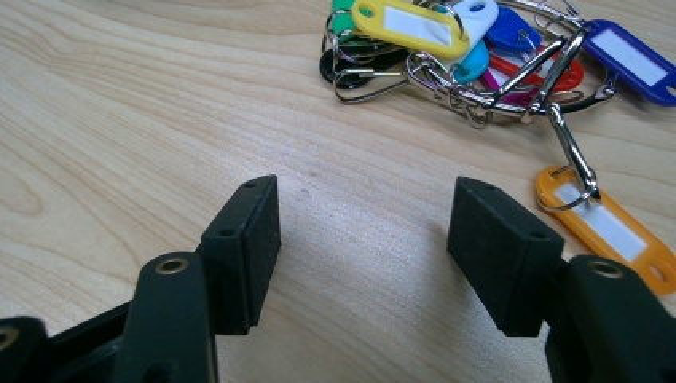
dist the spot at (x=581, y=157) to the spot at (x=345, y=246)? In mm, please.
80
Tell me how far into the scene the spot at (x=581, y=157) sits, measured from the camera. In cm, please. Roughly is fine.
11
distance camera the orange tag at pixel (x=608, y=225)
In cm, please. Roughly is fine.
11
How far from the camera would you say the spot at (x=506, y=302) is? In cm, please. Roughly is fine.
7
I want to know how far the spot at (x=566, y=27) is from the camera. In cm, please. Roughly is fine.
16
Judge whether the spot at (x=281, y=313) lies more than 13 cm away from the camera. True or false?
False
